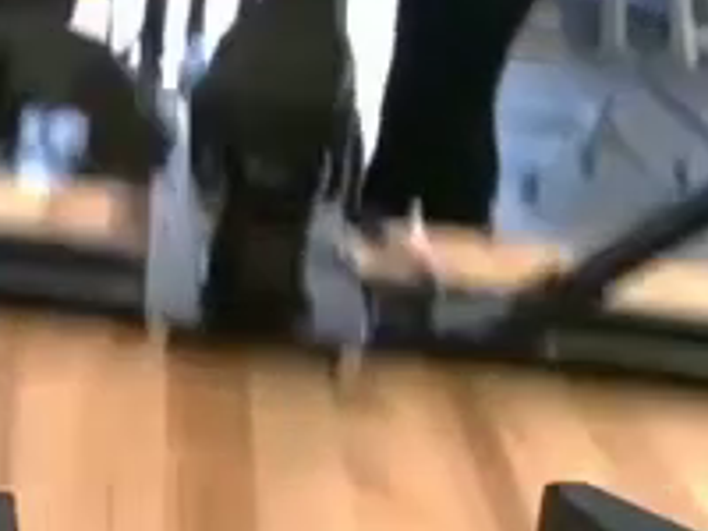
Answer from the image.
(1) How far are pixel (684, 313) and pixel (79, 90) from each other?
[A] 53 cm [B] 167 cm [C] 94 cm
Solution: [A] 53 cm
(2) Work out how far pixel (79, 90) is from the camera's viewpoint.
[A] 50 cm [B] 31 cm [C] 83 cm [D] 19 cm
Solution: [B] 31 cm
(3) Find the distance between pixel (100, 228) and the camera.
[A] 37 cm [B] 70 cm
Solution: [B] 70 cm
(4) Between pixel (54, 472) and pixel (348, 37), how far is it?
[A] 16 cm [B] 26 cm
Solution: [B] 26 cm
(5) I want to know how far pixel (684, 313) is from the camera.
[A] 19 cm [B] 75 cm [C] 147 cm [D] 38 cm
Solution: [B] 75 cm
(6) If you stretched a string from pixel (706, 522) straight to pixel (529, 313), how long would it be?
[A] 22 cm [B] 15 cm
Solution: [B] 15 cm
(7) distance from camera to pixel (529, 313)?
[A] 66 cm [B] 129 cm
Solution: [A] 66 cm
